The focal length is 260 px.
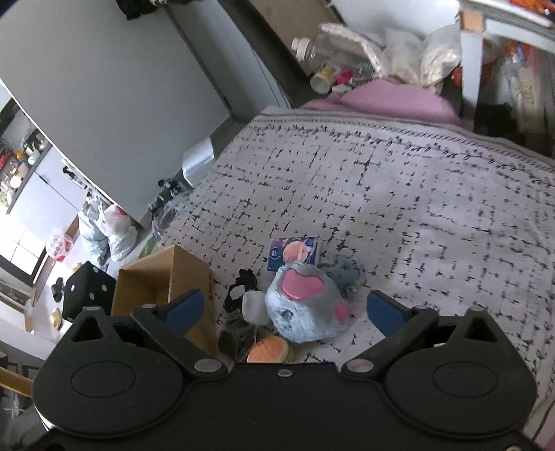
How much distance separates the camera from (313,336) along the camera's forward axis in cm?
26.6

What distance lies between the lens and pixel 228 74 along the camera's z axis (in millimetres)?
1271

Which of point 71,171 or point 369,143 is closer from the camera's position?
point 369,143

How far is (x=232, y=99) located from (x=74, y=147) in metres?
0.99

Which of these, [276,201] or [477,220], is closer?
[477,220]

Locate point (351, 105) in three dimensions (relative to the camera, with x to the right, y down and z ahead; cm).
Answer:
(15.4, -28.6, 53.8)

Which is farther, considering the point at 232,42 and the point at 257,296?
the point at 232,42

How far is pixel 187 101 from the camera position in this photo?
4.351 feet

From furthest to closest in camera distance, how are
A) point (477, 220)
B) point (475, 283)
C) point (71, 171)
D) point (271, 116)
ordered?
point (71, 171), point (271, 116), point (477, 220), point (475, 283)

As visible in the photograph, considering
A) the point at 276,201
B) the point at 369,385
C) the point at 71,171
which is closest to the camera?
the point at 369,385

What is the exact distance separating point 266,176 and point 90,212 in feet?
4.48

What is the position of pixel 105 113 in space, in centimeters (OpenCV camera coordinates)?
(-90.2, -58.1, 97.6)

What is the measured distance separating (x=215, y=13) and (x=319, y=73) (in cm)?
79.7

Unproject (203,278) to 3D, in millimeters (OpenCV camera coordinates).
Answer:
(-125, 76, 380)

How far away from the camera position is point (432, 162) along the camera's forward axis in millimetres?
354

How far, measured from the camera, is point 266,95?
50.81 inches

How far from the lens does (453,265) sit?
267 millimetres

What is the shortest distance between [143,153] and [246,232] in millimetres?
1143

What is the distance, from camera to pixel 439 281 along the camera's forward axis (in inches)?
10.44

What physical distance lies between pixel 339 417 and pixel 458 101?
2.218 ft

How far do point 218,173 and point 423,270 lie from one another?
1.471 ft

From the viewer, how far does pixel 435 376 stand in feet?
0.15

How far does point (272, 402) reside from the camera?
0.04 meters
